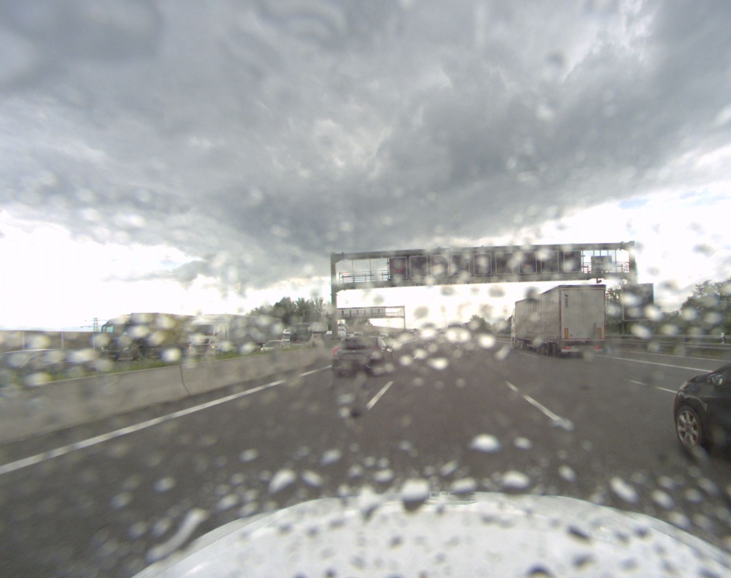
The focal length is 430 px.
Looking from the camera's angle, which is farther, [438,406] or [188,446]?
[438,406]

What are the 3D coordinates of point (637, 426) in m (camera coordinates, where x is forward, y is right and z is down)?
(5.97, 4.23, 2.09)

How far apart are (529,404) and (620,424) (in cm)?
239

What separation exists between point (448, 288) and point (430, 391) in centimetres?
2586

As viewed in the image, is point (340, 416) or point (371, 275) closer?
point (340, 416)

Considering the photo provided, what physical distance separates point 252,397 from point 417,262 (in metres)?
26.8

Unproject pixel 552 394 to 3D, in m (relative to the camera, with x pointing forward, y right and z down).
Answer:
(9.60, 4.50, 2.46)

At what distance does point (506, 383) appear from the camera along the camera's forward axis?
12053 mm

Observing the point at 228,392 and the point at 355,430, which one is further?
the point at 228,392

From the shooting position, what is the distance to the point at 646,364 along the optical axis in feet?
55.2

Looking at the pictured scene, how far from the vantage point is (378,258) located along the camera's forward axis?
123 feet

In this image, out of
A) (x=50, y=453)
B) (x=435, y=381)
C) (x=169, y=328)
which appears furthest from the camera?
(x=169, y=328)

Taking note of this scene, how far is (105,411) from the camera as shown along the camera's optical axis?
8.84 metres

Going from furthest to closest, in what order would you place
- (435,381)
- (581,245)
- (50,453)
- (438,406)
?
(581,245) → (435,381) → (438,406) → (50,453)

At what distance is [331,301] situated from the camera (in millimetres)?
37444

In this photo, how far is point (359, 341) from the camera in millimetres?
13917

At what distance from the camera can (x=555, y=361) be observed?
20581 mm

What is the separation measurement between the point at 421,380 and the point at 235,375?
229 inches

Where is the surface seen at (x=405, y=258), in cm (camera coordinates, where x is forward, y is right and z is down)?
(3645, 362, -251)

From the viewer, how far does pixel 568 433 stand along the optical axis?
230 inches

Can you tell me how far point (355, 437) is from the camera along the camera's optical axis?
6257mm

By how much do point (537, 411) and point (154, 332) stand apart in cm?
4033

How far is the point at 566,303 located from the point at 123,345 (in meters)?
34.4
